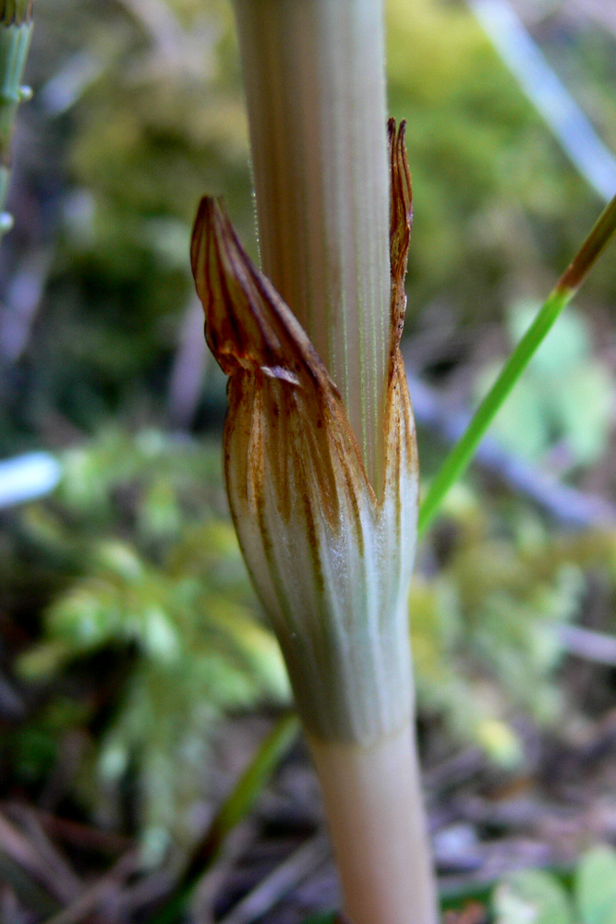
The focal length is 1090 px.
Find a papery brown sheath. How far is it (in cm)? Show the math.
Location: (316, 486)
Edge pixels: (214, 200), (362, 740)
Apparent size = √((362 - 214)² + (740 - 200)²) = 560 px
Real size ≈ 1.7 cm
Distance from the camera = focal length × real size / apparent size = 1090 × 1.7 / 560 = 3.3 cm
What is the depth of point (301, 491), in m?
0.032
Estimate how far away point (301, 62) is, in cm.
2.9
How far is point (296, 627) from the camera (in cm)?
3.5
